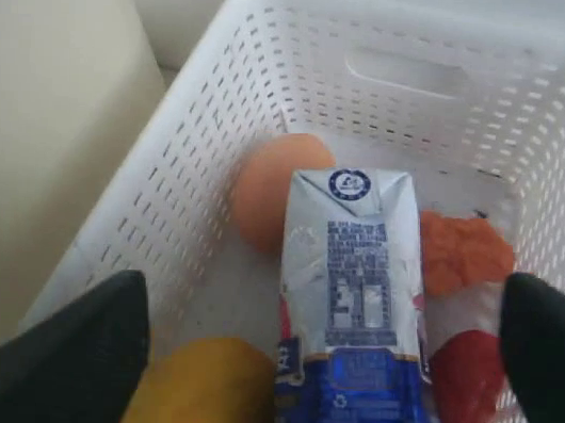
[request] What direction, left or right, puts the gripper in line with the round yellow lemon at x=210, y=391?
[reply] Left
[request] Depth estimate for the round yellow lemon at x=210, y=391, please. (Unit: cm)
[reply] 16.9 cm
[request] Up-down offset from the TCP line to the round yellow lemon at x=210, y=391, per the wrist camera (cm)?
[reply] 5.4 cm down
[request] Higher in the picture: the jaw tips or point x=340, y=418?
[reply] The jaw tips
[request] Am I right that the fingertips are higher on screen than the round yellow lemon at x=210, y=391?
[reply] Yes
